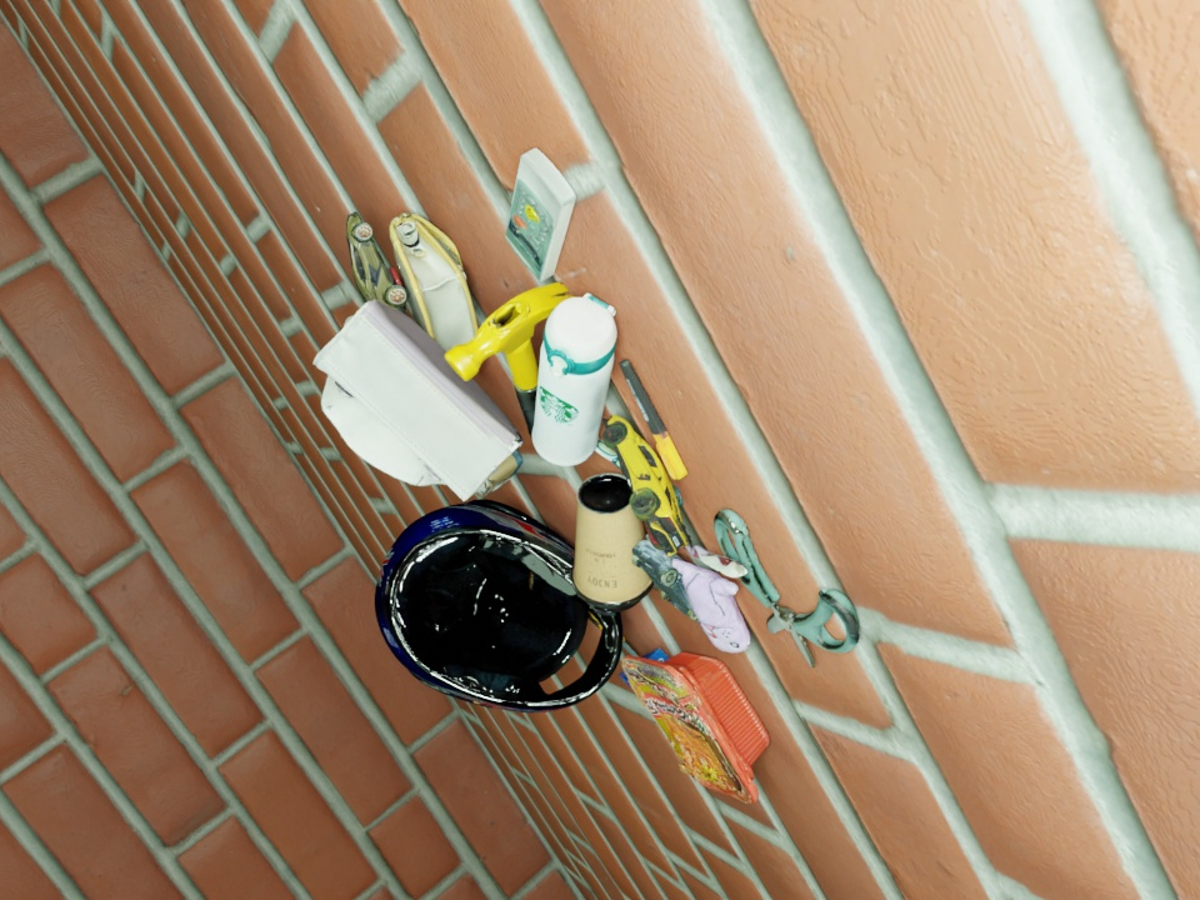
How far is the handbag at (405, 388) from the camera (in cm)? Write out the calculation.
Opposite edges: (334, 335), (489, 488)
Real span parallel to the image plane ≈ 21.4 cm
Span in pixels = √((489 − 334)² + (488 − 335)²) = 218 px
Focal length ≈ 1150 px
Distance from the camera = focal length × real span ÷ span in pixels = 1150 × 21.4 ÷ 218 = 112.9 cm
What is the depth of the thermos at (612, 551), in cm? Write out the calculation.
Opposite edges: (597, 474), (616, 612)
Real span parallel to the image plane ≈ 14.5 cm
Span in pixels = √((616 − 597)² + (612 − 474)²) = 139 px
Distance from the camera = focal length × real span ÷ span in pixels = 1150 × 14.5 ÷ 139 = 120.0 cm
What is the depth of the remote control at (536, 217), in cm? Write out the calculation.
Opposite edges: (533, 148), (541, 284)
Real span parallel to the image plane ≈ 11.5 cm
Span in pixels = √((541 − 533)² + (284 − 148)²) = 136 px
Distance from the camera = focal length × real span ÷ span in pixels = 1150 × 11.5 ÷ 136 = 97.2 cm
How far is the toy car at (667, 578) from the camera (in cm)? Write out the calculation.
Opposite edges: (634, 546), (694, 618)
Real span parallel to the image plane ≈ 9.6 cm
Span in pixels = √((694 − 634)² + (618 − 546)²) = 94 px
Distance from the camera = focal length × real span ÷ span in pixels = 1150 × 9.6 ÷ 94 = 117.4 cm
